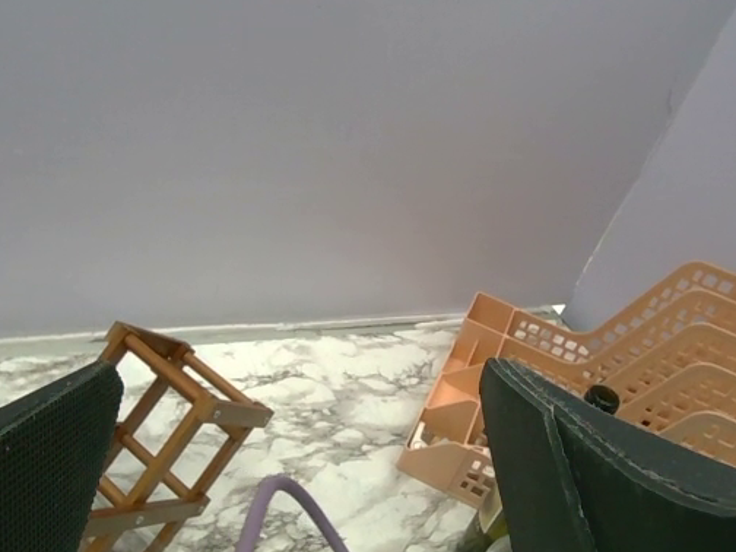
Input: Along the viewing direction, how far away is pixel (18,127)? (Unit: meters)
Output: 0.647 m.
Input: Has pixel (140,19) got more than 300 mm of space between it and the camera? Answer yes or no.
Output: Yes.
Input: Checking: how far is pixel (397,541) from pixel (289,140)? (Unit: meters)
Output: 0.491 m.
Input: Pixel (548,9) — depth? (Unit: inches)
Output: 31.5 in.
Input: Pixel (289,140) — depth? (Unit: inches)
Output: 30.7 in.
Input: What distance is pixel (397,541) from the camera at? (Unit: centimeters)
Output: 71.8 cm.
